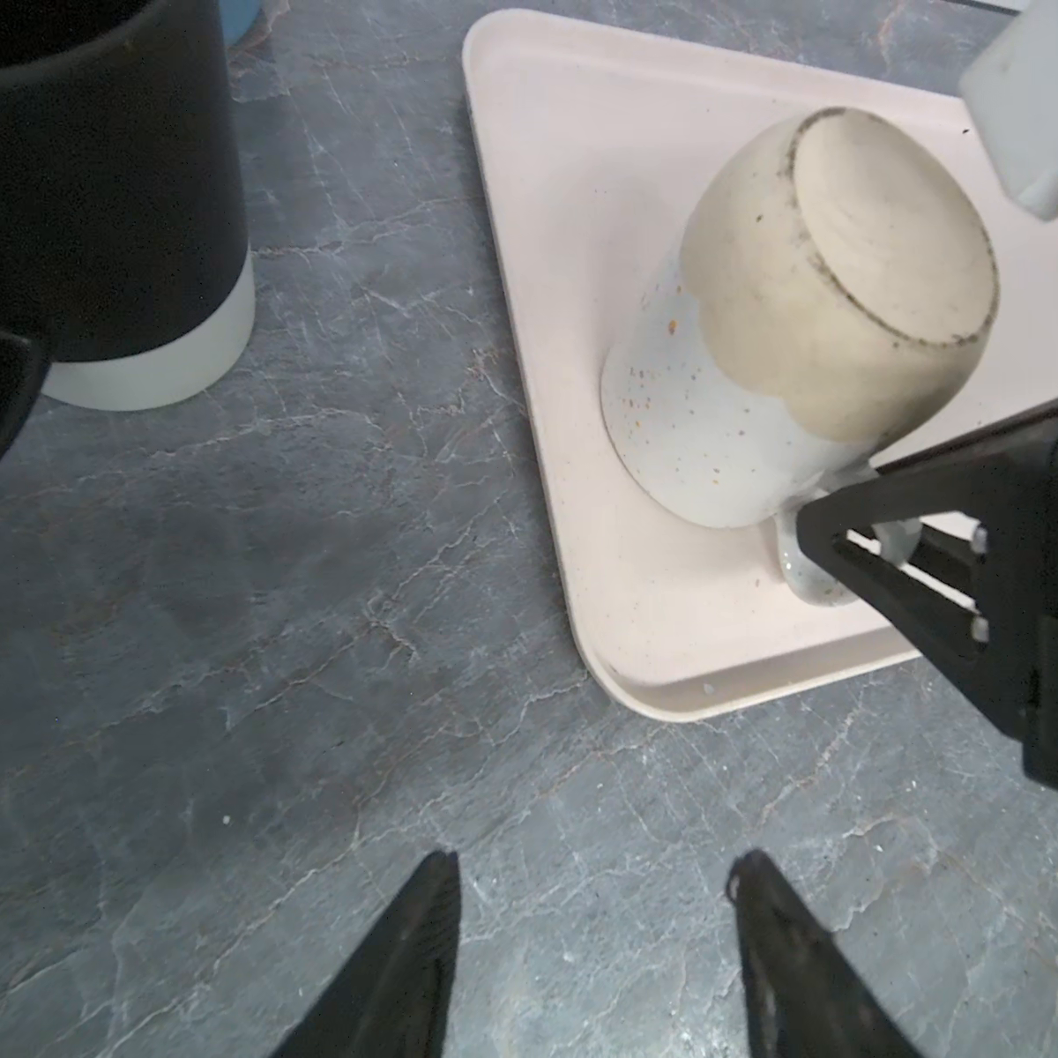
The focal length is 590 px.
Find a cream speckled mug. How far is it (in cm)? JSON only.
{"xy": [819, 306], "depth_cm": 13.7}
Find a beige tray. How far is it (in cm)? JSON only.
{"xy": [614, 115], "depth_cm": 25.7}
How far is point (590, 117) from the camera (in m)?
0.252
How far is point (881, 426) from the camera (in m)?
0.155
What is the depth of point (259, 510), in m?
0.173
